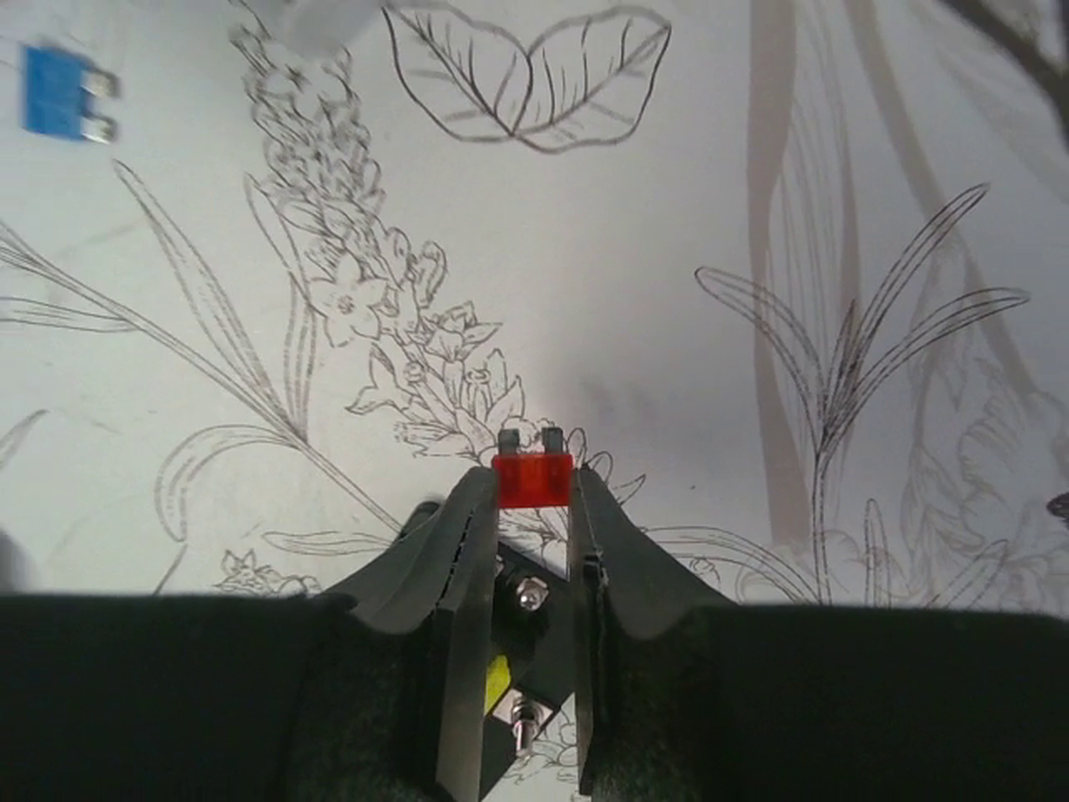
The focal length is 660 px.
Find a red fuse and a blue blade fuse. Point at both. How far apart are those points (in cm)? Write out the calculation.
Red fuse: pixel (537, 480), depth ≈ 15.0 cm
Blue blade fuse: pixel (60, 87), depth ≈ 15.4 cm
Gap across the image ≈ 14.6 cm
Depth gap = 15.4 − 15.0 = 0.4 cm
Total distance = √(gap across the image² + depth gap²) = √(14.6² + 0.4²) = 14.6 cm
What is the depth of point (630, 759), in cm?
6.3
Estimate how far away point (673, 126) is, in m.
0.155
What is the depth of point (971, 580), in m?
0.190
